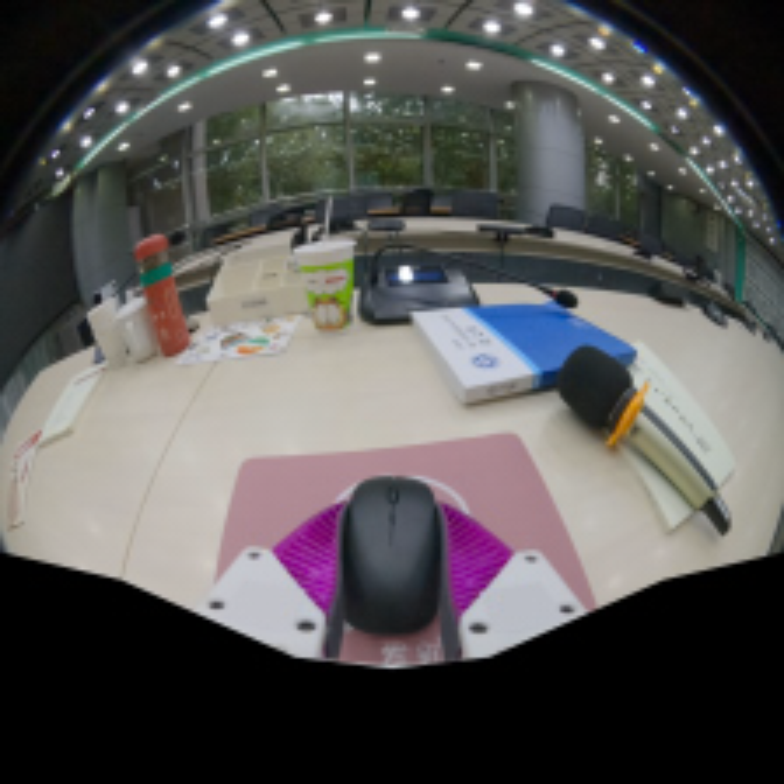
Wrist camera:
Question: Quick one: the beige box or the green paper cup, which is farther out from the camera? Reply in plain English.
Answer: The beige box lies farther out.

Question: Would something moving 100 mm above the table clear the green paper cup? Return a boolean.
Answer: false

